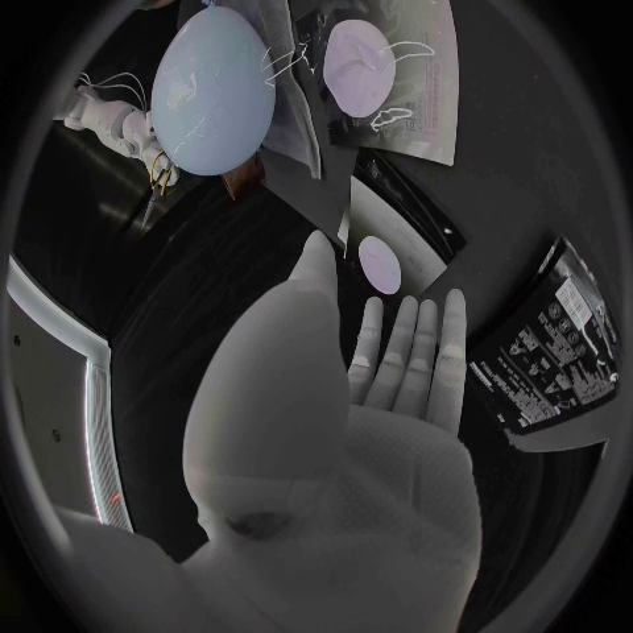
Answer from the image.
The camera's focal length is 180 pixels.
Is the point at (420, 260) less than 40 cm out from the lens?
yes
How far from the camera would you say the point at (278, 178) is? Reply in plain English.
It's 40 cm away.
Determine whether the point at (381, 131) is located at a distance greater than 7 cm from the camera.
yes
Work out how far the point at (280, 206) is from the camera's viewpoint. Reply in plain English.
Approximately 98 cm.
